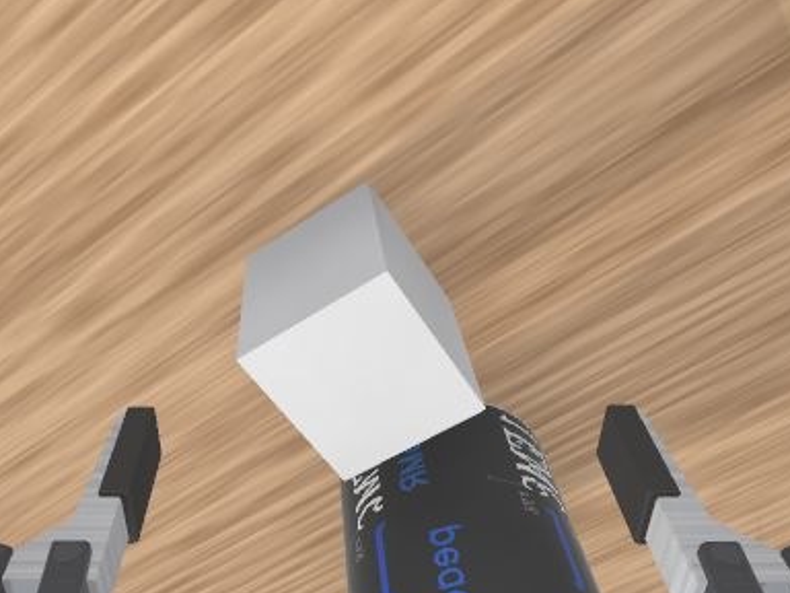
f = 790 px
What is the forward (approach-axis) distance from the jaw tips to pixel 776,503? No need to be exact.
9 centimeters.
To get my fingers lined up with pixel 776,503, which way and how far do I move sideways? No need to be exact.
Right: 16 centimeters.
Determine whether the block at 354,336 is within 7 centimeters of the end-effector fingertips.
Yes.
